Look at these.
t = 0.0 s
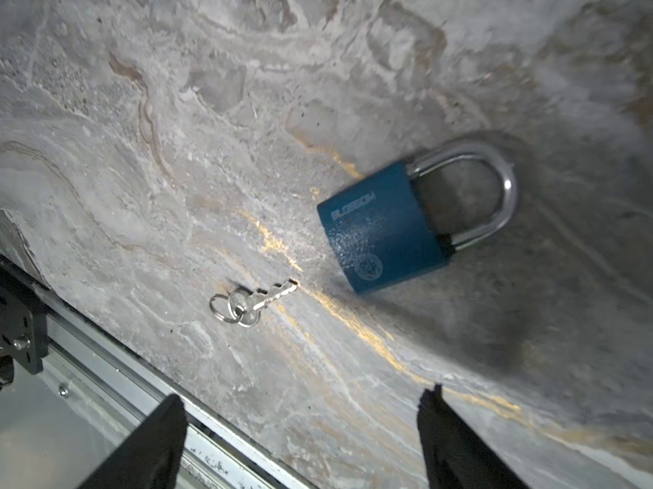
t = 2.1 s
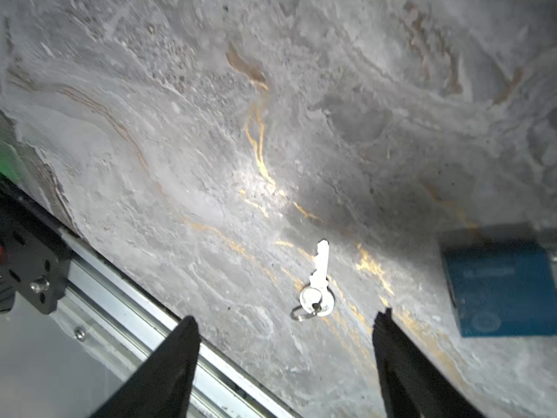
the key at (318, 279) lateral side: right
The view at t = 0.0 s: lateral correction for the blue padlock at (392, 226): right
